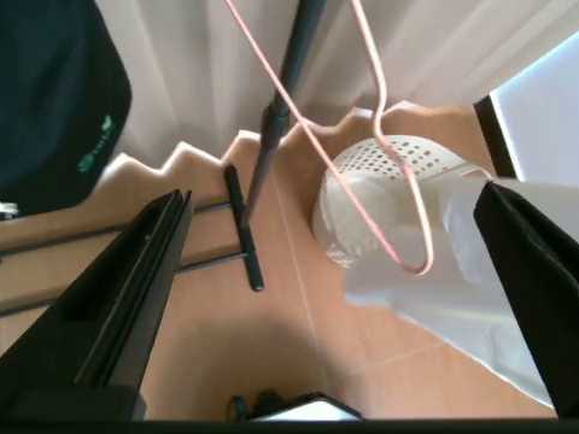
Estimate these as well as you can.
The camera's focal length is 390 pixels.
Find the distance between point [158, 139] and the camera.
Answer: 4 ft
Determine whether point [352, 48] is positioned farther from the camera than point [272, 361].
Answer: No
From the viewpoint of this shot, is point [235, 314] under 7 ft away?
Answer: Yes
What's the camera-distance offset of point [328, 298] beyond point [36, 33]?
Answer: 3 ft
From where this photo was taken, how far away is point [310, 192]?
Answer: 4 ft
